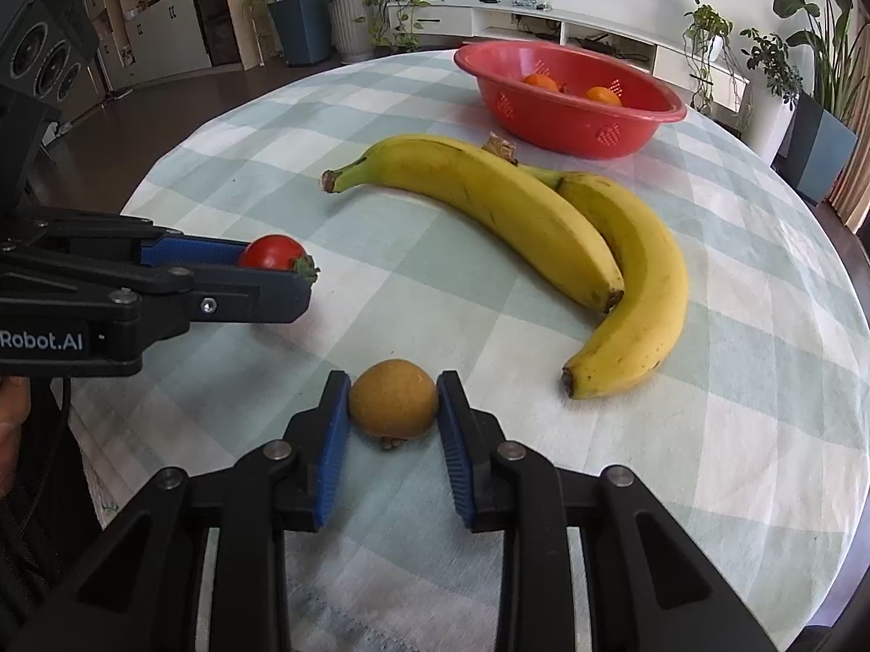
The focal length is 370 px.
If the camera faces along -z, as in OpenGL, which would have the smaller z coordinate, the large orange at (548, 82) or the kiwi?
The large orange
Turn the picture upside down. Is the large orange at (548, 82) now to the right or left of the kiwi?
Left
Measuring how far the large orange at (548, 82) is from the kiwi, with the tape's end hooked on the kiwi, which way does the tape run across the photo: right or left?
Right
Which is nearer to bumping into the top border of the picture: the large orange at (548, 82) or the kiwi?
The large orange
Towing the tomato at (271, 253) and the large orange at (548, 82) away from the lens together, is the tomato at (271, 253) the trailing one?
Yes
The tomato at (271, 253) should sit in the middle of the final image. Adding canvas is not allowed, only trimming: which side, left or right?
Right
